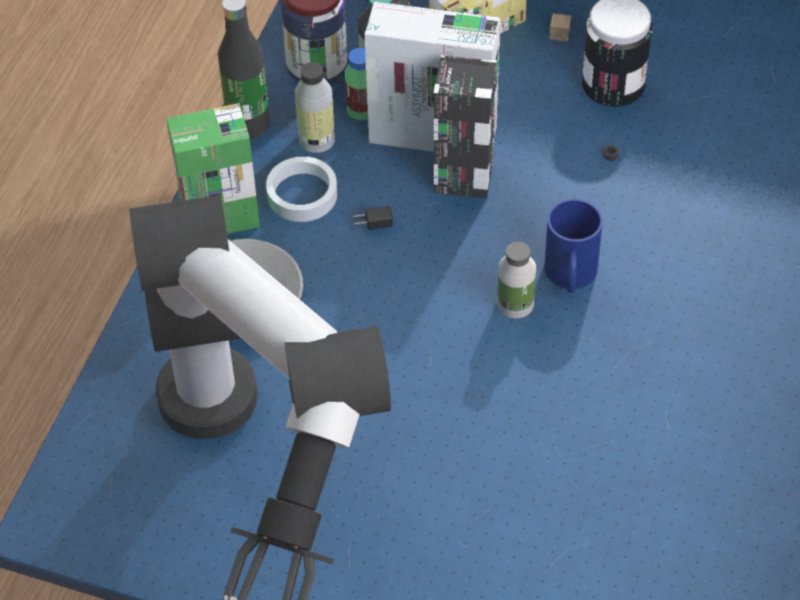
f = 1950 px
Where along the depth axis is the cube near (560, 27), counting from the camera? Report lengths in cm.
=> 277 cm
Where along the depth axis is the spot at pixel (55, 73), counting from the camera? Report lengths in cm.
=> 385 cm
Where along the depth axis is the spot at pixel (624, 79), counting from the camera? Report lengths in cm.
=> 266 cm
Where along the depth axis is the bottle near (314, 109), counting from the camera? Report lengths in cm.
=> 260 cm
